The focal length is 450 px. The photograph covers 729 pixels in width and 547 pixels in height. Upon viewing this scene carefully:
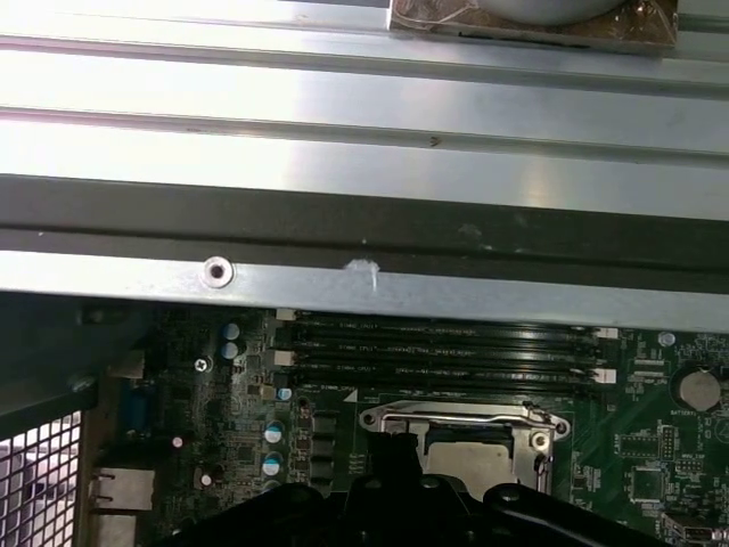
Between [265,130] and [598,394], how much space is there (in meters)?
0.22

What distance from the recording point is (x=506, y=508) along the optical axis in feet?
0.33

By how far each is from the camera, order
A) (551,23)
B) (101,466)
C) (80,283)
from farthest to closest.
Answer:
(551,23), (101,466), (80,283)

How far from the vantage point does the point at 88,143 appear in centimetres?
24.4

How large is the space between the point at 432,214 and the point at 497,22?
0.741ft

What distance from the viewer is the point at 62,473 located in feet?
0.55

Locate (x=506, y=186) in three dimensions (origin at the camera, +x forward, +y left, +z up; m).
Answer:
(0.249, -0.080, 0.051)

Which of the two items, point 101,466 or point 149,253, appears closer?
point 149,253

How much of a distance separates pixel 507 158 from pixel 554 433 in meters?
0.15

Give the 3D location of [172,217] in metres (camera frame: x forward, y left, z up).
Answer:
(0.071, 0.030, 0.010)

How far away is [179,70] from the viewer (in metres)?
0.25

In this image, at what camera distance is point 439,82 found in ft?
0.82

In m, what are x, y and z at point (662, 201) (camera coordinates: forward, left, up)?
(0.248, -0.167, 0.043)

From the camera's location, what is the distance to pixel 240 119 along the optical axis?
248 millimetres

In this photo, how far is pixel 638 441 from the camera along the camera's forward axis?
0.725 ft

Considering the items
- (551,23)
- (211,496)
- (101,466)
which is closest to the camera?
(101,466)

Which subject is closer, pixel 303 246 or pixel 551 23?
pixel 303 246

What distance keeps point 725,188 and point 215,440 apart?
0.996 ft

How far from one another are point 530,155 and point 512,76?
4.6 centimetres

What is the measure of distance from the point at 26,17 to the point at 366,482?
0.30 m

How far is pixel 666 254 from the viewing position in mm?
72

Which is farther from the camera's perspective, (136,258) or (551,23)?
(551,23)

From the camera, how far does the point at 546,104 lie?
0.25 meters
